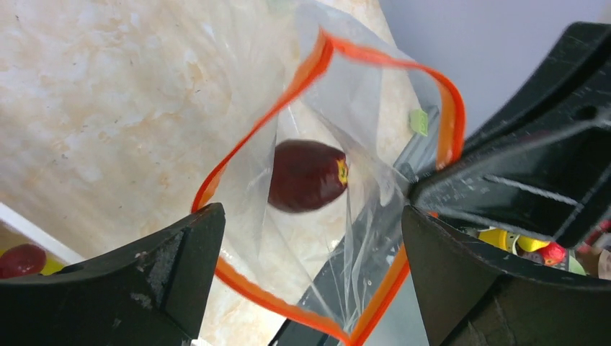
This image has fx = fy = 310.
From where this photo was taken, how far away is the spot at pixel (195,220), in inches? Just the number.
4.7
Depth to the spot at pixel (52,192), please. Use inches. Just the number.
8.8
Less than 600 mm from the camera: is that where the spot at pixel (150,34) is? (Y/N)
Y
